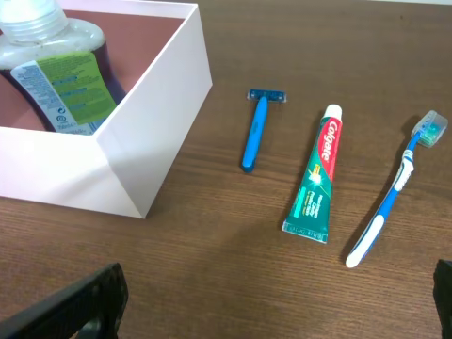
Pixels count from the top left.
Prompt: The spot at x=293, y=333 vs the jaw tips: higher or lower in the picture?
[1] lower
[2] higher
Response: 1

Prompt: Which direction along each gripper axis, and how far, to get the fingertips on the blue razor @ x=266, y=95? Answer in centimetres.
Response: left: 0.9 cm, up: 0.4 cm, forward: 27.1 cm

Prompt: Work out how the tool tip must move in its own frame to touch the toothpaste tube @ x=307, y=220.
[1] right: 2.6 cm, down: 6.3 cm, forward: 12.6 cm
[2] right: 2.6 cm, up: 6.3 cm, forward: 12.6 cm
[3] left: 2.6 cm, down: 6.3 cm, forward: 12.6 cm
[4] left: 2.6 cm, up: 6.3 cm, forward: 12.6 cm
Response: 1

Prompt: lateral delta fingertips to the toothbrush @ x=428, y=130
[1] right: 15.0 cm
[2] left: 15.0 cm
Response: 1

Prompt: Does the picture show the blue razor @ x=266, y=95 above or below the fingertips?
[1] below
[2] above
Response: 2

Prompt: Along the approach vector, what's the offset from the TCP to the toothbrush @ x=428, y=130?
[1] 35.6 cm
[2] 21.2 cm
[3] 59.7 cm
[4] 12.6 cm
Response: 2

